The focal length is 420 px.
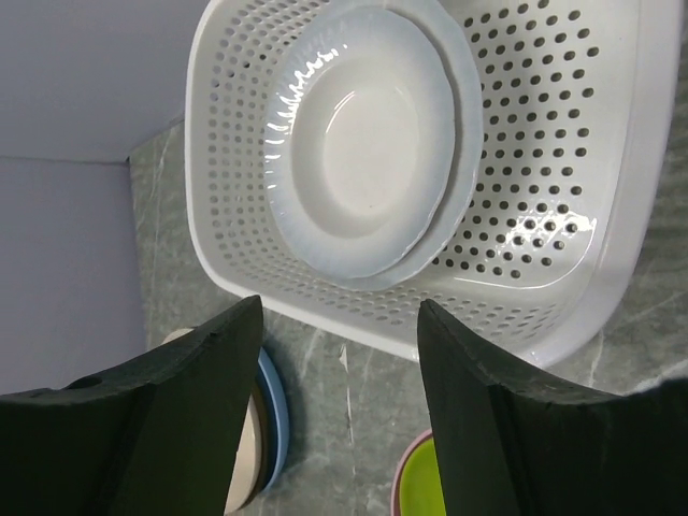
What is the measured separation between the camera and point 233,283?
13.72 inches

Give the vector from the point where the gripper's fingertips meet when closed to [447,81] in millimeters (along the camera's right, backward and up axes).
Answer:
(60, -91, 118)

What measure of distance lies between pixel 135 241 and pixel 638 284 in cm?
77.4

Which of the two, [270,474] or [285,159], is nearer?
[285,159]

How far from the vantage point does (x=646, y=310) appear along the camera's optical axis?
0.22m

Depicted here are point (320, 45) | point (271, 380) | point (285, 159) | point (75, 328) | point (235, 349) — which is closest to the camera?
point (235, 349)

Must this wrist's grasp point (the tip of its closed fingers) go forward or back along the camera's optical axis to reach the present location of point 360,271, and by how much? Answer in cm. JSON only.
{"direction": "forward", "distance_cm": 14.8}

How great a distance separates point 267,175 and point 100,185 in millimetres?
527

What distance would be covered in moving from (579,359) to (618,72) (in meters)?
0.16

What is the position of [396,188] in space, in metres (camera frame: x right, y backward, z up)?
(0.032, -0.304, 0.048)

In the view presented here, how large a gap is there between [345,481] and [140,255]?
52.6cm

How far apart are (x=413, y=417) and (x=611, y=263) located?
0.742ft

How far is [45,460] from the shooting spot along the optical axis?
2.01 inches

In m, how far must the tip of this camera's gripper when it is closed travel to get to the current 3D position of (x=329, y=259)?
0.17

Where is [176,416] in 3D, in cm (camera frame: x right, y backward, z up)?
(-3.3, -8.0, -3.1)

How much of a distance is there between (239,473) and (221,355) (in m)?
0.41

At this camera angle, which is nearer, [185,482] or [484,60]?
[185,482]

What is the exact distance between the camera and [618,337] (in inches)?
9.15

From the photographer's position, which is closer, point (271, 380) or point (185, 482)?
point (185, 482)

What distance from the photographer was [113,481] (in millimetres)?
63

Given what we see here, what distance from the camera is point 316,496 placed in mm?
434

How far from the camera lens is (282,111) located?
349 millimetres

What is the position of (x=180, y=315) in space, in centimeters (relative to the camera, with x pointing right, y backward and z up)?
(-25.7, -62.7, -8.9)

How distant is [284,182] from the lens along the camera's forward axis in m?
0.36

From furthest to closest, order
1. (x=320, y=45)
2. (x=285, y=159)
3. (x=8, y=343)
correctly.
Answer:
(x=8, y=343) → (x=285, y=159) → (x=320, y=45)

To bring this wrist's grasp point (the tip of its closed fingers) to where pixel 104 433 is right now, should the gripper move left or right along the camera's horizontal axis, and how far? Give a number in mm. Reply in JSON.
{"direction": "left", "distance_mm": 29}

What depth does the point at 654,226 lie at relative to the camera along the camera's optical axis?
0.712 ft
